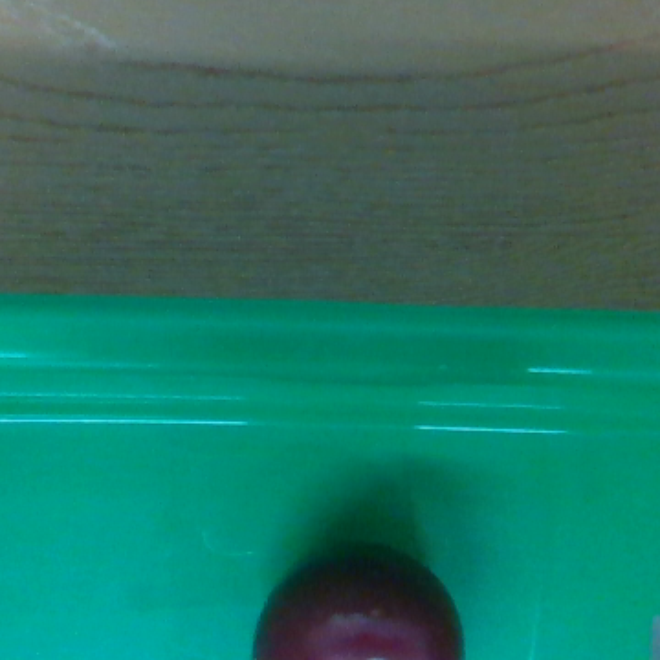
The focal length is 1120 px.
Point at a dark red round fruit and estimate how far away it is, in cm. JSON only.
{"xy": [362, 604], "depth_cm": 26.7}
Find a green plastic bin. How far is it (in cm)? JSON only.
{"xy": [55, 477], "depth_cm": 31.1}
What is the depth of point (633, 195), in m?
0.32
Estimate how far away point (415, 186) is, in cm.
32.1
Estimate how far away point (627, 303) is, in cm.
32.0
